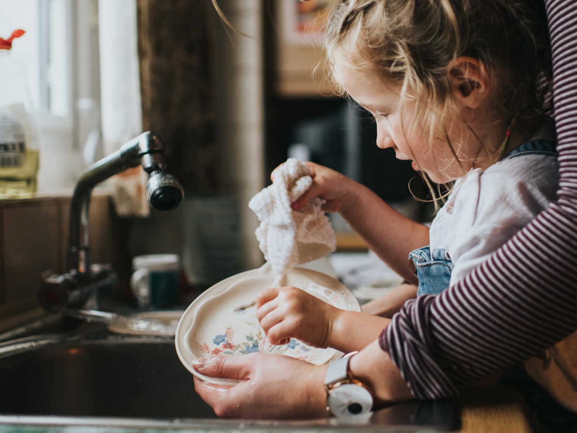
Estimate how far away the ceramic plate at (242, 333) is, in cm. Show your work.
Opposite edges: (175, 342), (357, 301)
Physical span ≈ 27.7 cm
Span in the image = sqrt((357 - 175)^2 + (342 - 301)^2) = 187 px
Focal length ≈ 580 px
Distance = focal length * physical span / span in the image = 580 * 27.7 / 187 = 85.9 cm
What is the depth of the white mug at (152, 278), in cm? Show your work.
Opposite edges: (155, 254), (155, 309)
Physical span ≈ 13.8 cm
Span in the image = 309 - 254 = 55 px
Distance = focal length * physical span / span in the image = 580 * 13.8 / 55 = 145.5 cm
